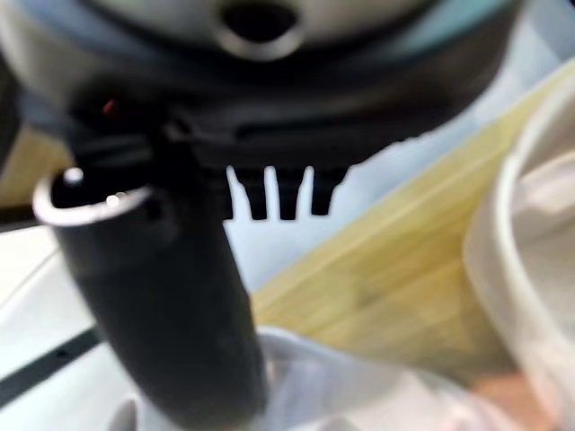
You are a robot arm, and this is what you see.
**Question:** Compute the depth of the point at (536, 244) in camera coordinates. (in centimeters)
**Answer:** Looks like 17 cm.

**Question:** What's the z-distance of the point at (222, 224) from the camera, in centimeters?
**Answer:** 7 cm or so.

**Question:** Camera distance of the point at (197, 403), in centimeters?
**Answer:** About 8 cm from the camera.

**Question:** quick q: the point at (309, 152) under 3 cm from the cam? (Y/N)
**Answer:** N.

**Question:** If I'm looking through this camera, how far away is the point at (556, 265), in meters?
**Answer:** Looks like 0.17 m.

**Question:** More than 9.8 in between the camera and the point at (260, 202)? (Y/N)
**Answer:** N.

